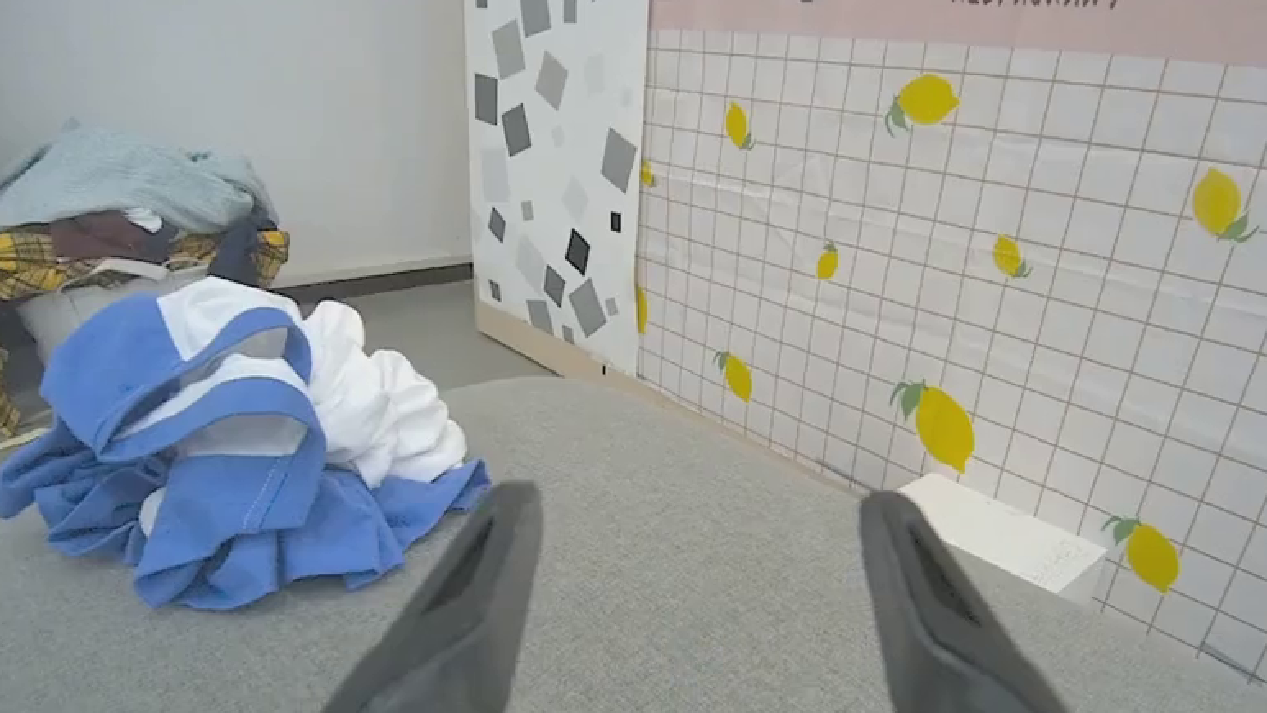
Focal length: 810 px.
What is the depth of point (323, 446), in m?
0.339
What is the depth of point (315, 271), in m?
1.844
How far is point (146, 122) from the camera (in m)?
1.512
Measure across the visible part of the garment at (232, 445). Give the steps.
Real span ≈ 18.8 cm
Endpoints: (62, 344), (404, 548)
Span in the image = √((404 − 62)² + (548 − 344)²) = 398 px
